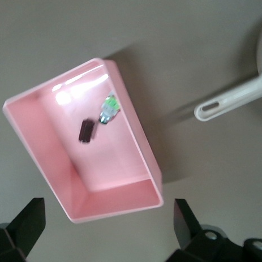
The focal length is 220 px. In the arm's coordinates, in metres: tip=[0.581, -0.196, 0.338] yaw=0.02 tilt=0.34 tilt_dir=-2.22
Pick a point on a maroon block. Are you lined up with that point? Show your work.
Maroon block: at (86, 131)
Going straight down, the gripper lands at: (152, 102)
Gap right in the picture ≈ -0.152 m
Gap up in the picture ≈ -0.070 m
Picture right, in the arm's axes = (cos(yaw), sin(yaw)) = (cos(0.02), sin(0.02)) = (1.000, 0.020)
Picture up, in the arm's axes = (-sin(yaw), cos(yaw)) = (-0.020, 1.000)
Move = gap right · picture right + gap up · picture up = -0.152 · (1.000, 0.020) + (-0.070) · (-0.020, 1.000) = (-0.151, -0.073) m
Goal = tip + move = (0.581, -0.196) + (-0.151, -0.073) = (0.430, -0.269) m
Length of the move = √((-0.151)² + (-0.073)²) = 0.168 m
Lined up (within 0.02 m)? 0.168 ≥ 0.02, so no
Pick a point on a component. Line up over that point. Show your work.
Component: at (107, 109)
Going straight down, the gripper lands at: (152, 102)
Gap right in the picture ≈ -0.094 m
Gap up in the picture ≈ -0.010 m
Picture right, in the arm's axes = (cos(yaw), sin(yaw)) = (cos(0.02), sin(0.02)) = (1.000, 0.020)
Picture up, in the arm's axes = (-sin(yaw), cos(yaw)) = (-0.020, 1.000)
Move = gap right · picture right + gap up · picture up = -0.094 · (1.000, 0.020) + (-0.010) · (-0.020, 1.000) = (-0.094, -0.012) m
Goal = tip + move = (0.581, -0.196) + (-0.094, -0.012) = (0.487, -0.208) m
Length of the move = √((-0.094)² + (-0.012)²) = 0.095 m
Lined up already (within 0.02 m)? 0.095 ≥ 0.02, so no
